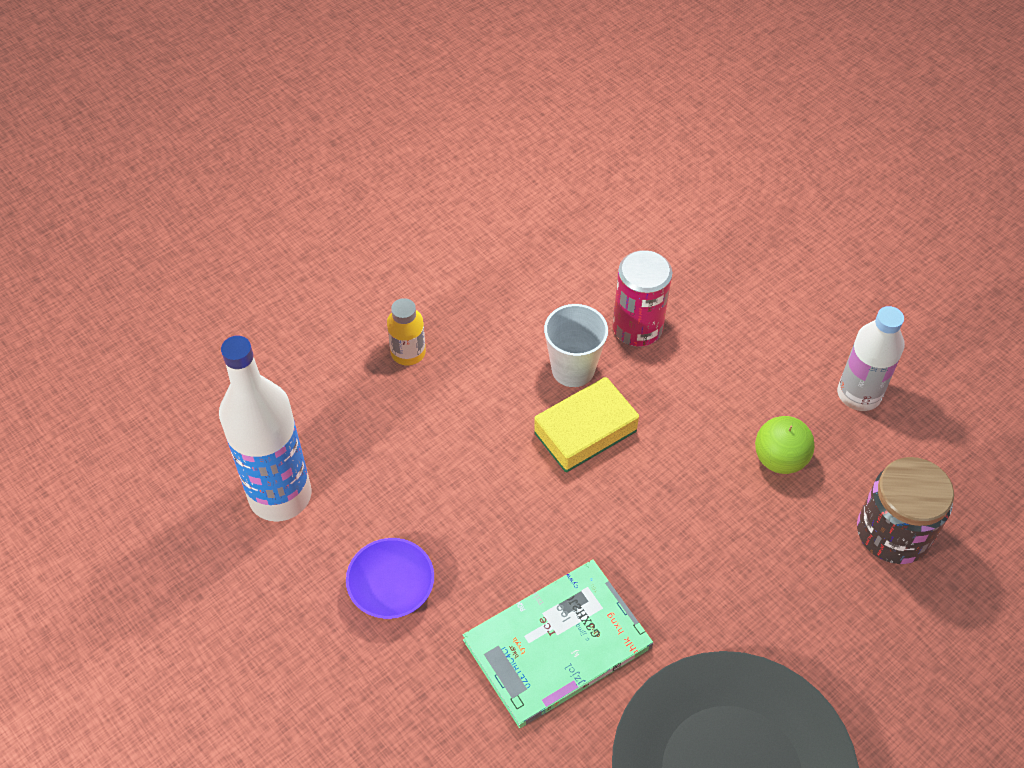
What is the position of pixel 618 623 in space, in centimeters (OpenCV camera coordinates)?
(11.9, 26.7, 144.4)

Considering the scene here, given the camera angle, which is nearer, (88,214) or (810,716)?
(810,716)

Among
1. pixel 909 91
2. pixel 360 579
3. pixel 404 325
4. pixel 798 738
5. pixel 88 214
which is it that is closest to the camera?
pixel 798 738

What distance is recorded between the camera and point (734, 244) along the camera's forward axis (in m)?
1.77

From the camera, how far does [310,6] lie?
2038 mm

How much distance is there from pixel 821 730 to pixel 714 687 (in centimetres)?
12.0

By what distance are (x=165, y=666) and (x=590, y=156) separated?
915 millimetres

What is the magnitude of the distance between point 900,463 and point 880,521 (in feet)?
0.23

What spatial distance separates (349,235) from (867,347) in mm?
707

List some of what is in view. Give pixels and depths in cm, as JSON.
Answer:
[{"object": "book", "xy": [557, 643], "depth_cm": 143.1}, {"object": "bowl", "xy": [390, 578], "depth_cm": 148.6}]

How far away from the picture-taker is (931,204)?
181.1 centimetres

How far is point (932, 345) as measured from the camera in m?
1.68

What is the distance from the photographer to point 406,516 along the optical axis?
1.53 m

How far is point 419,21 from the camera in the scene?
79.50 inches

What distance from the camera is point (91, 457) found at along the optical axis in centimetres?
157.9

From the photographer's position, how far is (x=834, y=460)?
1580mm

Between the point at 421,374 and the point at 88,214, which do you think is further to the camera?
the point at 88,214

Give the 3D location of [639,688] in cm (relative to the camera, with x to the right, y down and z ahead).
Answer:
(13.7, 32.7, 139.2)
